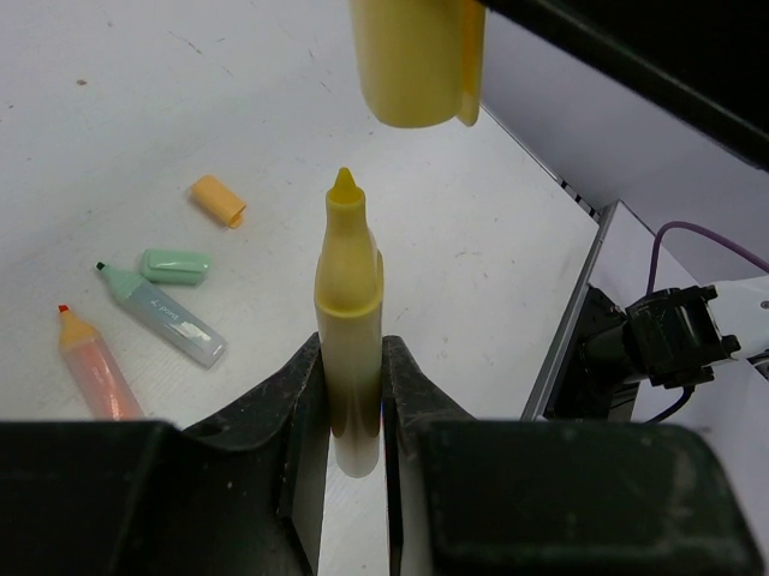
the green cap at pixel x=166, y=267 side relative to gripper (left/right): Left.
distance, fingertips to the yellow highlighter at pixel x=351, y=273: 62 mm.
